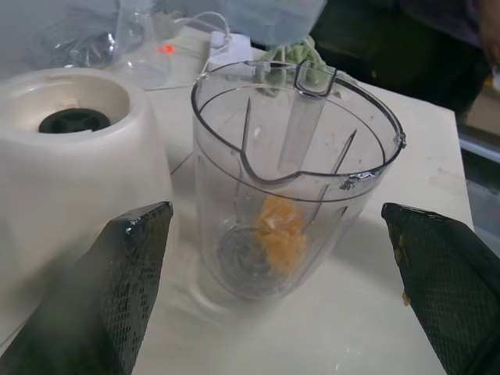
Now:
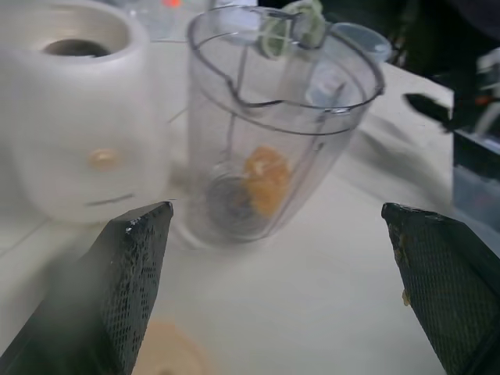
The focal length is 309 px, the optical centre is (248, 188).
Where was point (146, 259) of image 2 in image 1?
on the gripper
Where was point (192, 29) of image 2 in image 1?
[195, 92]
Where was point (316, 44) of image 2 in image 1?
[323, 91]
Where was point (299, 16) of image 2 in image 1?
[301, 66]
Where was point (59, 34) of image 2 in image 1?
[58, 104]
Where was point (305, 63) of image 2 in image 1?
[312, 111]
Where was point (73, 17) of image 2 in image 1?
[71, 86]
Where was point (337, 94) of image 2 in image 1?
[349, 142]
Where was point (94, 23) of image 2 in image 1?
[92, 89]
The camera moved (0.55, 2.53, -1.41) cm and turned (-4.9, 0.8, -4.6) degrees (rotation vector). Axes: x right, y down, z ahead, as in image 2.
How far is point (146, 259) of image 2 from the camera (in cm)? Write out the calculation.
Same point in image 1: it moves with the camera, so can't triangulate
Depth by eye: about 7.5 cm
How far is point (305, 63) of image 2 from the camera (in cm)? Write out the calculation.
Same point in image 1: (312, 111)
Lens distortion: small
With the camera's turn undone = (312, 111) rotated by (4.9, -0.8, 4.6) degrees = (316, 88)
Disparity in y = 88 - 63 = 25 px
Pixels from centre = 88 - 188 = -100 px
Depth = (focal length * move down - pixels from centre * move ahead) / disparity = (309 * 2.53 - (-100) * (-1.41)) / 25 = (781.77 - 141) / 25 = 640.77 / 25 = 25.6 cm
